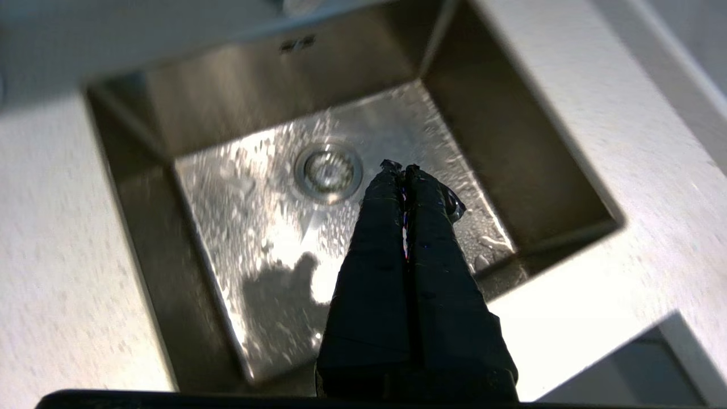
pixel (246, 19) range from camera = 0.44 meters
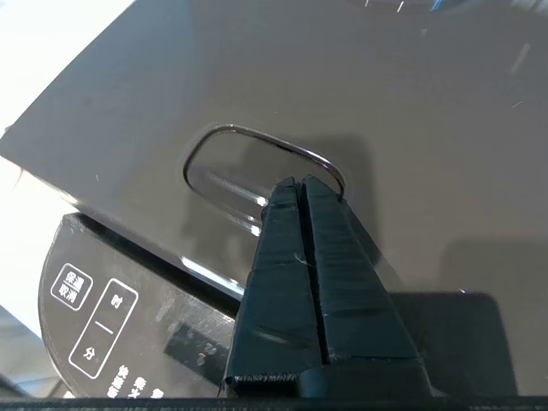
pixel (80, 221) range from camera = 0.20 meters
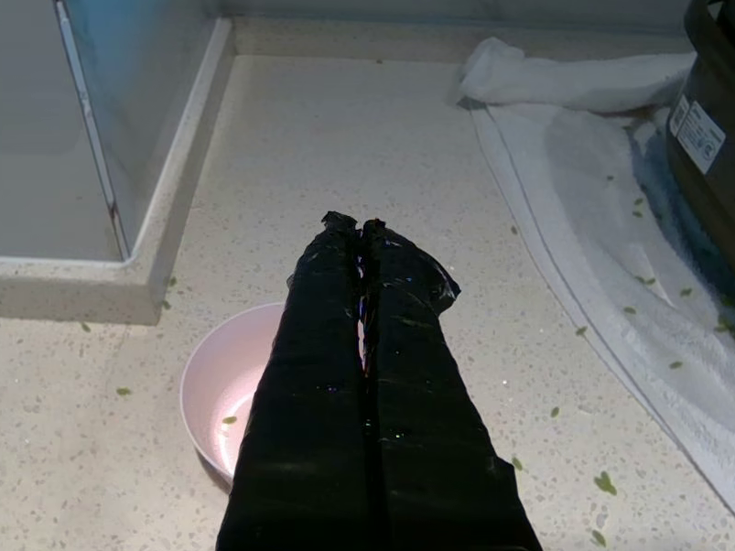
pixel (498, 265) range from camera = 0.46 meters
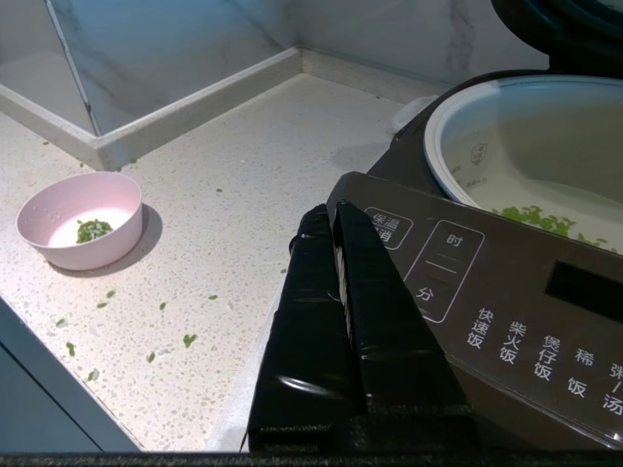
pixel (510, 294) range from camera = 0.15 meters
